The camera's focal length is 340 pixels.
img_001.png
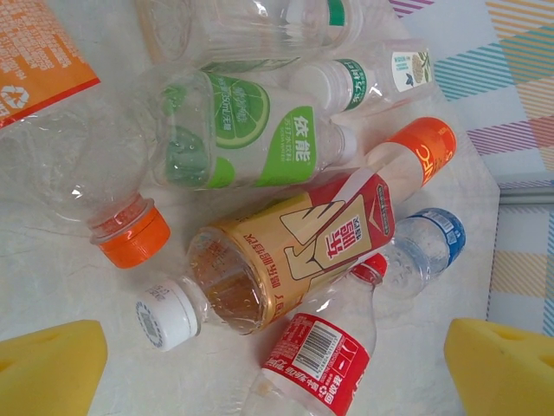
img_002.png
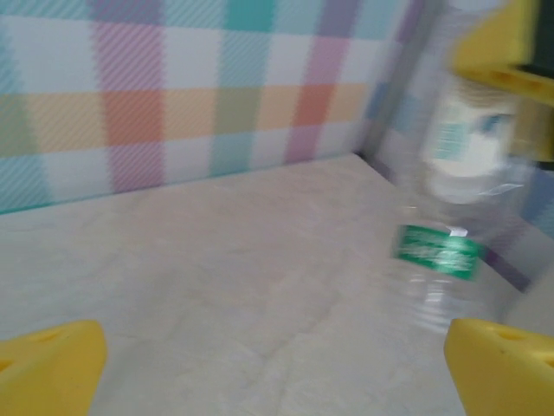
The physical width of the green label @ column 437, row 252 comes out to 2 centimetres.
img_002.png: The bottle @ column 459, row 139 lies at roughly 16 centimetres from the camera.
